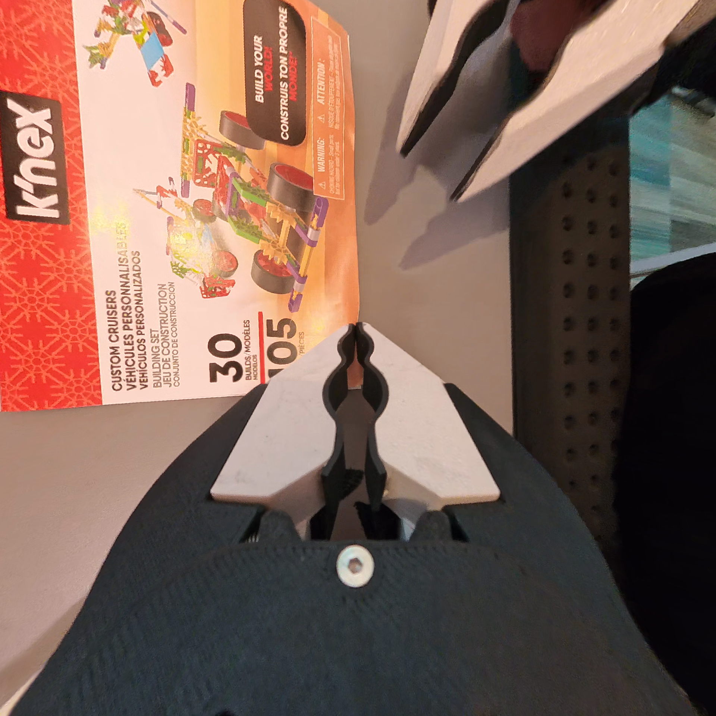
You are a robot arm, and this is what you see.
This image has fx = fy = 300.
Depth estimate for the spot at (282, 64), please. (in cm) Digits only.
14.4
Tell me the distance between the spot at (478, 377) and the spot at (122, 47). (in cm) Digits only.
23.5
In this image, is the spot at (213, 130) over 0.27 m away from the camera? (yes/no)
no
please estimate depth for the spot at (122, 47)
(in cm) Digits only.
12.3
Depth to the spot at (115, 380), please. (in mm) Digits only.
126
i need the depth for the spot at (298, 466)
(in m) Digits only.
0.070
